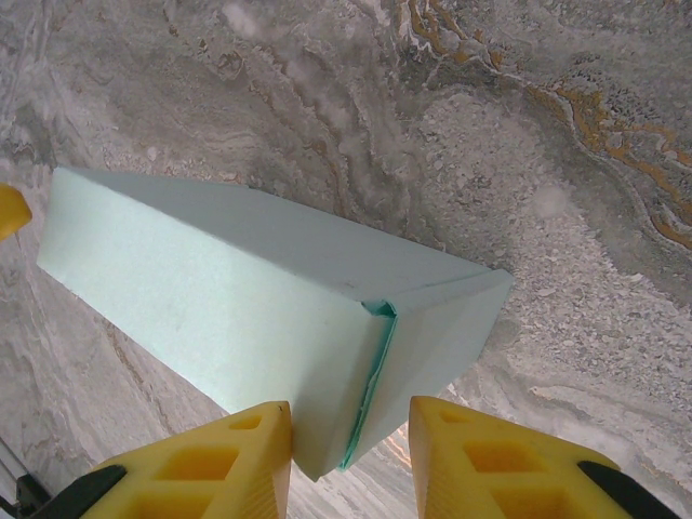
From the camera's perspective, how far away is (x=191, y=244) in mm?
117

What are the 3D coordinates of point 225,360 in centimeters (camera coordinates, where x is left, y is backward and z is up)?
(3.1, -10.9, -2.6)

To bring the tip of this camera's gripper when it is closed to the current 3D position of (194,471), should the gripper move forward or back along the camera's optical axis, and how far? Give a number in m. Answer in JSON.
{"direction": "back", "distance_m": 0.021}

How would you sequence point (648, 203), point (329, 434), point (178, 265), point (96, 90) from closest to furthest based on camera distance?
point (329, 434)
point (178, 265)
point (648, 203)
point (96, 90)

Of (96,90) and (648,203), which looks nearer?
(648,203)

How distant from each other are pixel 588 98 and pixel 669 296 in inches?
2.92

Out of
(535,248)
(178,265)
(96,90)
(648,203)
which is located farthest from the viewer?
(96,90)

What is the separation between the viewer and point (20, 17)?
40.6 centimetres

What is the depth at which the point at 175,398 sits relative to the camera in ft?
0.99

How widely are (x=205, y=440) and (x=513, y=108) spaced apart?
6.18 inches

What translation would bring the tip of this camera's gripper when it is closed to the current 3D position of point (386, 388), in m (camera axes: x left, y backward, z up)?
(-0.008, -0.005, 0.005)

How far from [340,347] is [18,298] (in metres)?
0.51

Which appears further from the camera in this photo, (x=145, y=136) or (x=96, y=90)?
(x=96, y=90)

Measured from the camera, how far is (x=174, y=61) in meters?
0.28

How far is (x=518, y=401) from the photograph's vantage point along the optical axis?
0.558 ft

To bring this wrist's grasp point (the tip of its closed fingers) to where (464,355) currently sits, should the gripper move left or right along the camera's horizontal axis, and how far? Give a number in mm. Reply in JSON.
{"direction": "right", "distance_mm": 41}

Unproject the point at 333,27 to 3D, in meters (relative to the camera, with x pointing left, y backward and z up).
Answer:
(0.007, -0.208, 0.115)

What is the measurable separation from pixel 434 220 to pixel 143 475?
0.490ft

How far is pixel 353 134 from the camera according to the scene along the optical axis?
206 millimetres

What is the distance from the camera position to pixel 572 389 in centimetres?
15.9

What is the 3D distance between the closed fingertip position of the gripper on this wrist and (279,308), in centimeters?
3.0

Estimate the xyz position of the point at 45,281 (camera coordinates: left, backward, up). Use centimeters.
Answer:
(29.8, -41.3, -2.1)

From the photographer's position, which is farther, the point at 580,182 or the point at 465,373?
the point at 465,373

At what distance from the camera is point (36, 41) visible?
390 millimetres

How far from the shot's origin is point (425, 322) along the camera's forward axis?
0.10 metres

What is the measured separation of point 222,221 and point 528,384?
13.2 centimetres

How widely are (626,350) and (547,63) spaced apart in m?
0.11
